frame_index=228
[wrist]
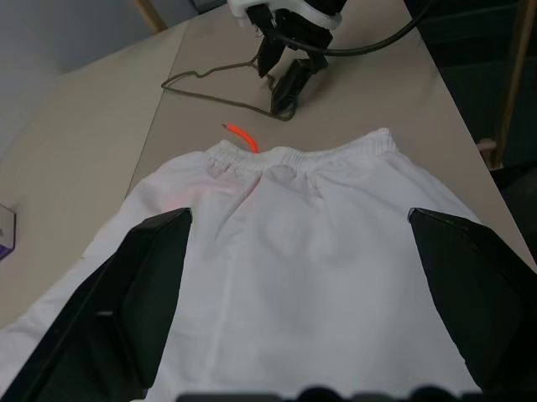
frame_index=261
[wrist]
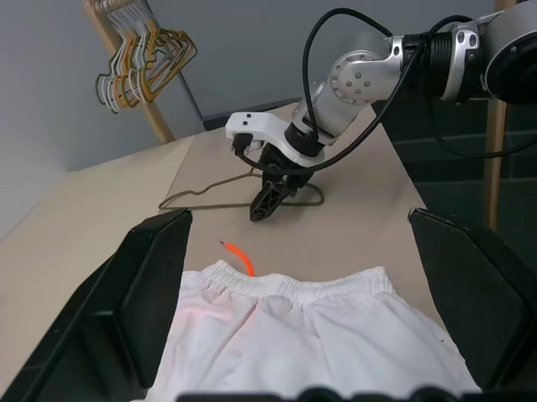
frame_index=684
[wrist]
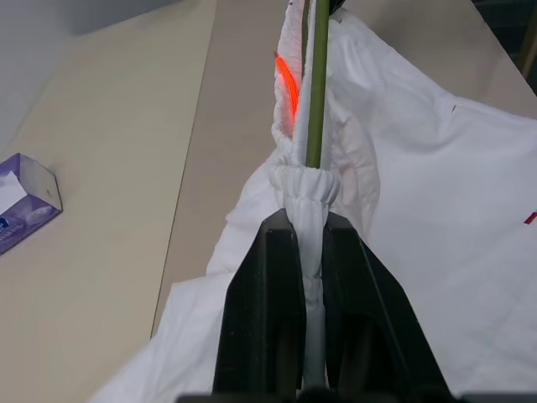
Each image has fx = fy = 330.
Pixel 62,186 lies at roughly 0.468 metres from the camera.
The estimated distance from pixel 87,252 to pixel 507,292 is 0.405 metres.
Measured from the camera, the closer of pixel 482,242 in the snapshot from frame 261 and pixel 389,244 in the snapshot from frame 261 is pixel 482,242 in the snapshot from frame 261.
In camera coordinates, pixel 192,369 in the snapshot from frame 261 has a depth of 0.281 metres.
